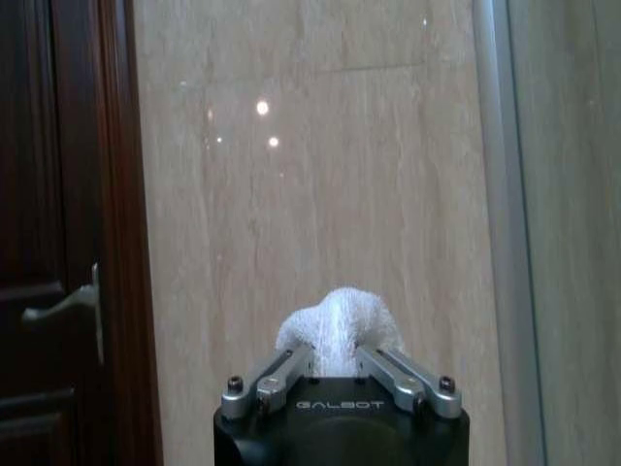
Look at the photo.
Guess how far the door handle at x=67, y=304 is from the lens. 49.3 centimetres.
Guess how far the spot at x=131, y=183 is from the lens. 42.9 centimetres.
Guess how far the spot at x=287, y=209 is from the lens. 45.0 centimetres.
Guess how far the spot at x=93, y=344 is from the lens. 53.3 centimetres.
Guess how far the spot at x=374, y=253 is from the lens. 45.1 centimetres.
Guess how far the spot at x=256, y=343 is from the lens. 44.5 centimetres.
